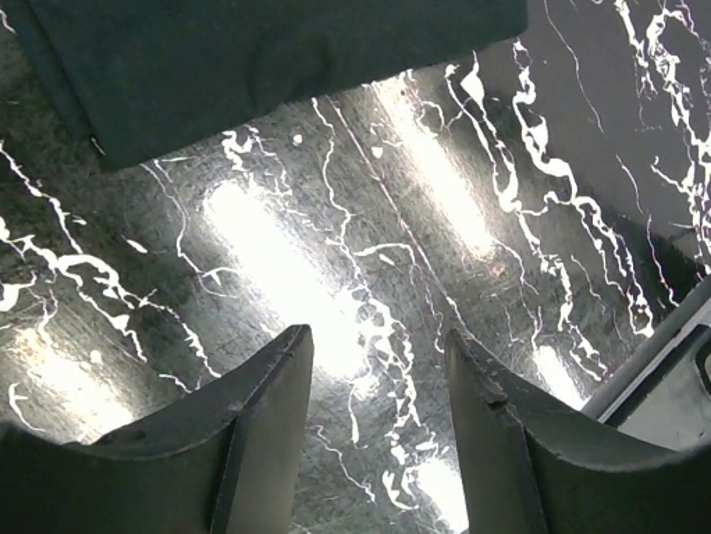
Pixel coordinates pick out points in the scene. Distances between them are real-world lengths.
Q1. distance between the spot at pixel <420, 384> and the spot at pixel <472, 248>?
A1. 3.8 inches

Q2. Need to know the nearer one: the spot at pixel <270, 367> or the spot at pixel <167, 324>.
A2. the spot at pixel <270, 367>

Q3. The spot at pixel <592, 53> is how far from the camera?
A3. 14.8 inches

Q4. Find out if the spot at pixel <420, 384> is farther than 22 inches from the camera
True or false?
A4. false

Q5. What's the range from the camera to the spot at pixel <402, 224>?
A5. 13.2 inches

